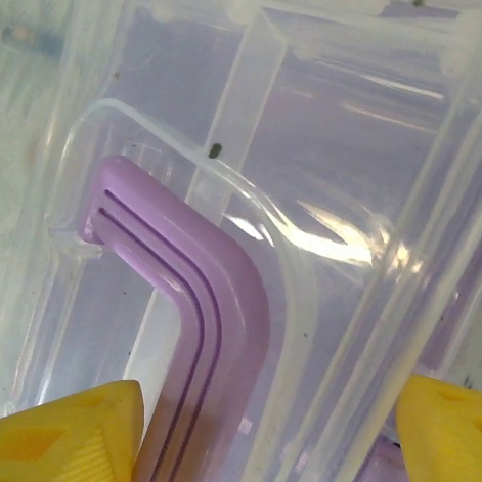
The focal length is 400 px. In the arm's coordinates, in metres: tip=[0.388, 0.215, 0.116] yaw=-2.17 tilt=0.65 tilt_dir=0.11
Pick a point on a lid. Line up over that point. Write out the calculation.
Lid: pixel (345, 143)
Where the gripper would land: (361, 330)
Gap right in the picture: about -0.006 m
Gap up in the picture: about 0.085 m
Picture right, in the arm's axes = (cos(yaw), sin(yaw)) = (cos(-2.17), sin(-2.17)) = (-0.564, -0.826)
Picture up, in the arm's axes = (-sin(yaw), cos(yaw)) = (0.826, -0.564)
Move = gap right * picture right + gap up * picture up = -0.006 * (-0.564, -0.826) + 0.085 * (0.826, -0.564) = (0.074, -0.043) m
Target = tip + move = (0.388, 0.215) + (0.074, -0.043) = (0.462, 0.172) m
Distance to move = sqrt(0.074^2 + (-0.043)^2) = 0.086 m
Lined up before the move (within 0.02 m)? 0.086 >= 0.02, so no
